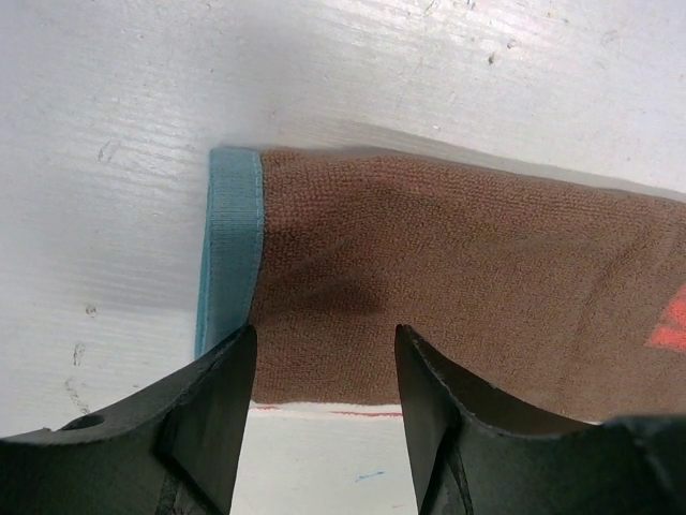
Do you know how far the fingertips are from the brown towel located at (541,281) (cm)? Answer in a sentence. The Euclidean distance from the gripper fingertips to the brown towel is 9.0 cm.
